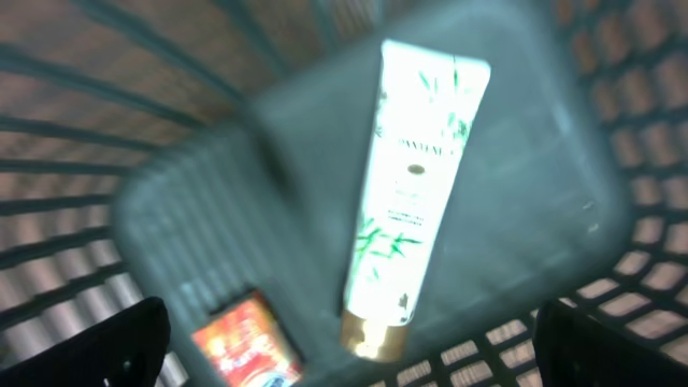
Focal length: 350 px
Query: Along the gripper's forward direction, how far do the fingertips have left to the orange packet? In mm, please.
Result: approx. 109 millimetres
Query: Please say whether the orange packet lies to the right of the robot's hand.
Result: no
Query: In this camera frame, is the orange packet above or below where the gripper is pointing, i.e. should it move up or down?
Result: down
